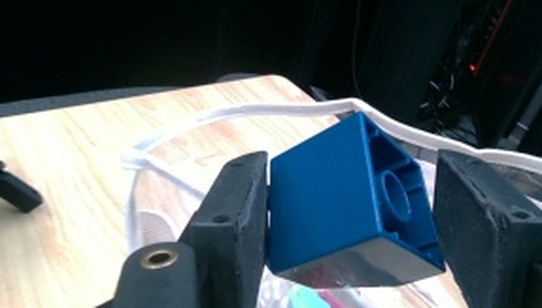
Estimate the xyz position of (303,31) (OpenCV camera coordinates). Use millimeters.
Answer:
(126, -470, 1565)

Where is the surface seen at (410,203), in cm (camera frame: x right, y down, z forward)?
(3.7, 1.3, 10.4)

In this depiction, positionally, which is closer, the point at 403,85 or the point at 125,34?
the point at 125,34

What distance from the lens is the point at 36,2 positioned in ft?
3.842

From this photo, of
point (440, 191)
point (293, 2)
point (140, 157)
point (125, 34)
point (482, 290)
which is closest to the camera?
point (482, 290)

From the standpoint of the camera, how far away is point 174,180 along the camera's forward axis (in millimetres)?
217

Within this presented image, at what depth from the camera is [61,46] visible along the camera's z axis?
4.156 feet

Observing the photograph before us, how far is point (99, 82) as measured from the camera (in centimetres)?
139.6

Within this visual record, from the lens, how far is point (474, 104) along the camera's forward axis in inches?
74.91

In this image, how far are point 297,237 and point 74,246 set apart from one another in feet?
1.139

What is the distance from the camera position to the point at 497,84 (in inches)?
70.84

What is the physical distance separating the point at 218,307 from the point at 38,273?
0.344 m

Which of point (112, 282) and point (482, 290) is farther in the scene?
point (112, 282)

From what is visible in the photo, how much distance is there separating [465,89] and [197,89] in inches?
65.94

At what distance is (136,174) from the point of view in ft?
0.765

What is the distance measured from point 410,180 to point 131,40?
139.0 cm

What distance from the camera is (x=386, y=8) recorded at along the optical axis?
1514 millimetres

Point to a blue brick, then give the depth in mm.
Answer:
(348,201), 87 mm
